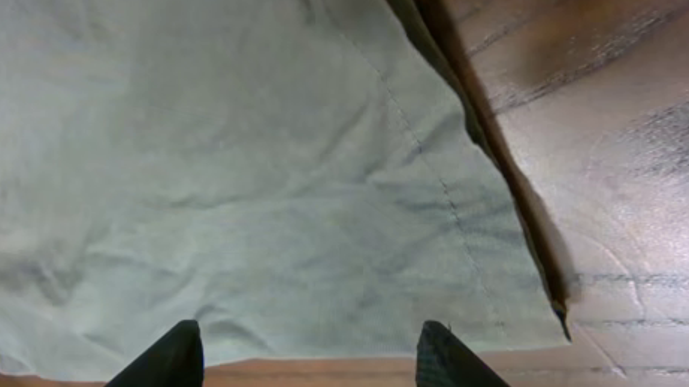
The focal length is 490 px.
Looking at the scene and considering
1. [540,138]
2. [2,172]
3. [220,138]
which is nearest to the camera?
[540,138]

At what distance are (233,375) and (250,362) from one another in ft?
0.078

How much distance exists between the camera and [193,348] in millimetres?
87

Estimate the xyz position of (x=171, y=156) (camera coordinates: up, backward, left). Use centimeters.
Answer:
(1.5, -18.5, 6.8)

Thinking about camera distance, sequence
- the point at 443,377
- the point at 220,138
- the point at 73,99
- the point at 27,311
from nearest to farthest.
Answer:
1. the point at 443,377
2. the point at 220,138
3. the point at 73,99
4. the point at 27,311

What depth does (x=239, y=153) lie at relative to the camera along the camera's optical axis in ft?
0.560

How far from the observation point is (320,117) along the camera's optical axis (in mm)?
150

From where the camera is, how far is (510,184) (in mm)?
138

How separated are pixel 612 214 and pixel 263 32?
0.108 metres

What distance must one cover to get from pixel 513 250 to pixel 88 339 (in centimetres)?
29.4

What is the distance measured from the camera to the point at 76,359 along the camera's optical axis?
0.351 m

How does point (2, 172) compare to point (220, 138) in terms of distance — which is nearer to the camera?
point (220, 138)

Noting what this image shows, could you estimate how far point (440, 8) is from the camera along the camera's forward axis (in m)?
0.121

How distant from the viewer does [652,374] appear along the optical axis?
152 mm

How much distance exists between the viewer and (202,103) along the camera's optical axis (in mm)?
166

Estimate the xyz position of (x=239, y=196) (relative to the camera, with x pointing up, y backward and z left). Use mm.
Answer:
(-1, -183, 40)

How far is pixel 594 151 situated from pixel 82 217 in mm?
226

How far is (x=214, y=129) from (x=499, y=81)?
3.81 inches

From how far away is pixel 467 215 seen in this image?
0.147 meters

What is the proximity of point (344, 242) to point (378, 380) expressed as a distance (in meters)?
0.073

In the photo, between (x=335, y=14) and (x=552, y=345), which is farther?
(x=552, y=345)

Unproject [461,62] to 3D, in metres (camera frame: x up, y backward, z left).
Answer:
(0.034, -0.125, -0.030)
